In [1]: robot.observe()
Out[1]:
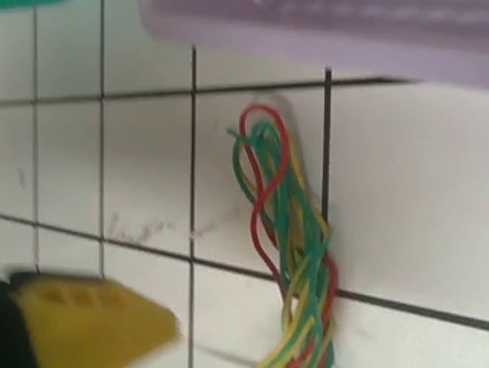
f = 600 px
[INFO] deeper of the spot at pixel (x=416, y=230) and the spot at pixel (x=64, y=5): The spot at pixel (x=64, y=5).
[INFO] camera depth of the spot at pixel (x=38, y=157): 50.0cm.
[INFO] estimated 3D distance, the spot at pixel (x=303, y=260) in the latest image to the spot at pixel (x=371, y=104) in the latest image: 7.9cm.
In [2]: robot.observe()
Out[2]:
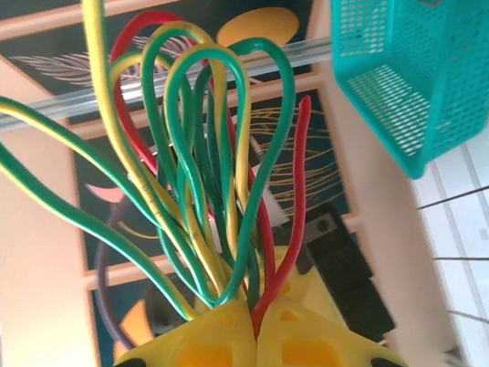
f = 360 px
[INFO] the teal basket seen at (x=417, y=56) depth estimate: 58.9cm.
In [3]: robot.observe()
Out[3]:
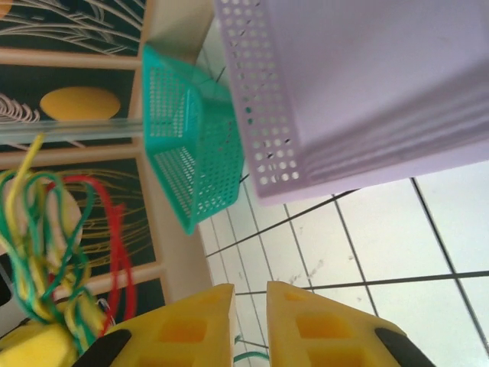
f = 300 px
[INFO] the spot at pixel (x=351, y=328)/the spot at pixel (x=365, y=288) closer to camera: The spot at pixel (x=351, y=328).
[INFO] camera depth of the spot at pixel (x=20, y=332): 17.6cm.
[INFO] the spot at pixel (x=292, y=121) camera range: 38.9cm.
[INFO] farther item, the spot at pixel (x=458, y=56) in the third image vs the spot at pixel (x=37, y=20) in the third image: The spot at pixel (x=37, y=20) in the third image.
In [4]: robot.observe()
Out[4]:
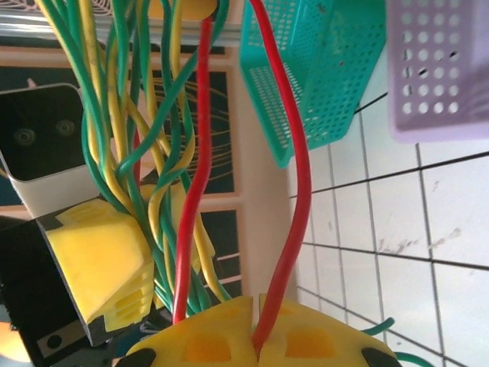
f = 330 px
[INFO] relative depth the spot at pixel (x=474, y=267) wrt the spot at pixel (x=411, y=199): -7.7cm.
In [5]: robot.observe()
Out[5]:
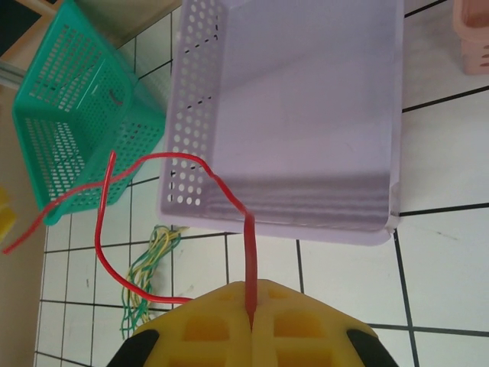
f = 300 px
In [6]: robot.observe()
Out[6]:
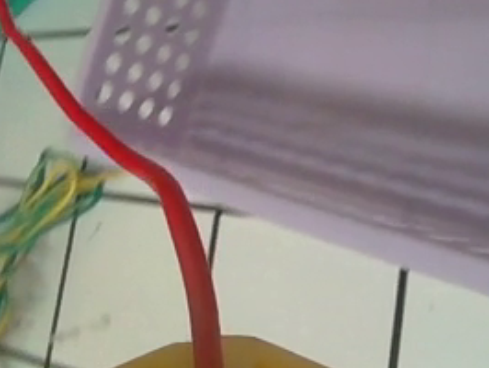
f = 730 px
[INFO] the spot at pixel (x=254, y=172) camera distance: 36.5cm.
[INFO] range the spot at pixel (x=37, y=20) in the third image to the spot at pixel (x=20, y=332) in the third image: 55.0cm.
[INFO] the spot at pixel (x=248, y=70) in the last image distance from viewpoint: 37.6cm.
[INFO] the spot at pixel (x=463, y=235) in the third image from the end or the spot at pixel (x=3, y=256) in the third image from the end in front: The spot at pixel (x=3, y=256) in the third image from the end.
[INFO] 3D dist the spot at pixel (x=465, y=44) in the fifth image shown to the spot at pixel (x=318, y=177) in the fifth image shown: 16.7cm.
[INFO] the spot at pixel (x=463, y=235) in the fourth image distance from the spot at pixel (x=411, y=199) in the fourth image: 7.6cm.
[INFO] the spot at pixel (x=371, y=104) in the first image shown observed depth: 27.1cm.
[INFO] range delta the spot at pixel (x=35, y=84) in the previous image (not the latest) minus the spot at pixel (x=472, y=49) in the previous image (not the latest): 38.7cm.
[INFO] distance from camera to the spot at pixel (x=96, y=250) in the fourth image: 10.8cm.
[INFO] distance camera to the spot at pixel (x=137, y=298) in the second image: 78.4cm.
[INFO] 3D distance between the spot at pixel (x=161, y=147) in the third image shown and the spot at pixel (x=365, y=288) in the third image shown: 57.6cm.
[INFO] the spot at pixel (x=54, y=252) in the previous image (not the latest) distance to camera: 63.8cm.
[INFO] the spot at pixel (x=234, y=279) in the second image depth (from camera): 9.9cm.
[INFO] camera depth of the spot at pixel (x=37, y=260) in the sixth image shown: 43.7cm.
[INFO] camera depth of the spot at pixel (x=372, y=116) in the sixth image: 33.8cm.
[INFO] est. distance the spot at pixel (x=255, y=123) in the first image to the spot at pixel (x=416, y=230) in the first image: 10.9cm.
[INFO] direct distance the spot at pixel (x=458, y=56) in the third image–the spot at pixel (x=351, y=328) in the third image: 24.4cm.
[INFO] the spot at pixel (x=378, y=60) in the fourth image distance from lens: 41.5cm.
